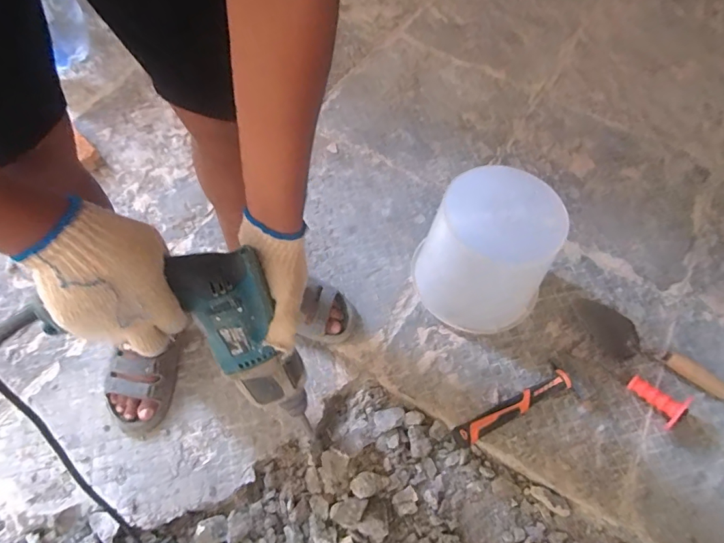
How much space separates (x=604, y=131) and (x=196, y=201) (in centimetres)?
111.5

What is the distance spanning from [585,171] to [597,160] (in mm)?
56

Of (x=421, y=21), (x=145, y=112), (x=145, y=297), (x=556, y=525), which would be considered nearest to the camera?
(x=145, y=297)

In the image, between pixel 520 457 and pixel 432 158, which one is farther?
pixel 432 158

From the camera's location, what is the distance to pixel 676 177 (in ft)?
3.979

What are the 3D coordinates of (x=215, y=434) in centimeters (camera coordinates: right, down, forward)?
(-26.1, 29.1, 80.5)

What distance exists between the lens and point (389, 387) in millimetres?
866

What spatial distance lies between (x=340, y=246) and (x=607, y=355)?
0.601 m

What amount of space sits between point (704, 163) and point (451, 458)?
1061mm

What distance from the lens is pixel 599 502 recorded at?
783mm

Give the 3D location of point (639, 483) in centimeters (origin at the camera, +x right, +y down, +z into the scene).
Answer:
(48.9, 37.3, 79.7)

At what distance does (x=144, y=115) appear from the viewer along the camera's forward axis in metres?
1.247

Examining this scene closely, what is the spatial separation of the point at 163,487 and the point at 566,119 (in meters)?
1.326

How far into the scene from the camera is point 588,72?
1429 mm

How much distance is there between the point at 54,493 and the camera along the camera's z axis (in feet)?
2.455

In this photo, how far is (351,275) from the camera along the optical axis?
98.1 cm

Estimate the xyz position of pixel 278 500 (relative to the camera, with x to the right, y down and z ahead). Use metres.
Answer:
(-0.141, 0.387, 0.766)

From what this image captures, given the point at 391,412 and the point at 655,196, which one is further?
the point at 655,196

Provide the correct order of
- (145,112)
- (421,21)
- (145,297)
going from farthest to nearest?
(421,21), (145,112), (145,297)

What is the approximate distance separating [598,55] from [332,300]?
1290 millimetres

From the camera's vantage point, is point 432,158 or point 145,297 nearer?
point 145,297

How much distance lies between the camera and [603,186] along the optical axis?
116.9cm

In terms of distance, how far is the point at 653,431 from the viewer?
844mm
